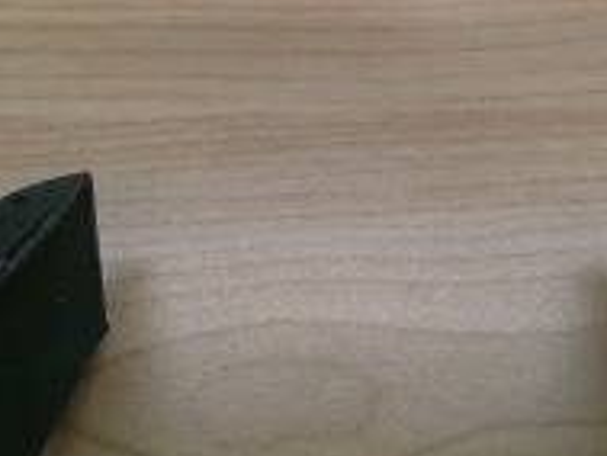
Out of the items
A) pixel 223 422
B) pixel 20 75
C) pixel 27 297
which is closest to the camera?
pixel 27 297

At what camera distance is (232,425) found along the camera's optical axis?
9.5cm

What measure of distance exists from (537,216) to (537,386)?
26mm

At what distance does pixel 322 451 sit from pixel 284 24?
0.07 m

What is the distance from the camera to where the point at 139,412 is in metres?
0.10

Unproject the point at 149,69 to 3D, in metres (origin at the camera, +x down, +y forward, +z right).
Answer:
(-0.028, 0.120, -0.027)

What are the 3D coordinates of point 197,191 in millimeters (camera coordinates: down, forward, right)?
(-6, 110, -17)

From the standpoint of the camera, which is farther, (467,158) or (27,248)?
(467,158)

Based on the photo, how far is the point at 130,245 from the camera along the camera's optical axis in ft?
0.35

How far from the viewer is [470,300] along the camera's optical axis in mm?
102

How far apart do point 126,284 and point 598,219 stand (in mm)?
73

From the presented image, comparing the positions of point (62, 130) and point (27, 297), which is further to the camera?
point (62, 130)

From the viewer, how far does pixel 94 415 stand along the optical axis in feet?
0.32

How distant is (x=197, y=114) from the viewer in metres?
0.12

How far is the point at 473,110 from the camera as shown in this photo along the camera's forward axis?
0.12m

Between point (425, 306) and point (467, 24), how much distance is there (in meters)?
0.05

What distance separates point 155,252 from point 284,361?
0.03 m

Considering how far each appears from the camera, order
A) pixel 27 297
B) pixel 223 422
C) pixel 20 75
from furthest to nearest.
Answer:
pixel 20 75 > pixel 223 422 > pixel 27 297

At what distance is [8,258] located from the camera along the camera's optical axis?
0.229ft

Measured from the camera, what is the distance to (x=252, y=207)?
0.357ft

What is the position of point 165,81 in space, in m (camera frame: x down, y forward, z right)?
(-0.025, 0.119, -0.024)

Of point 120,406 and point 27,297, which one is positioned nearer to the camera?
point 27,297
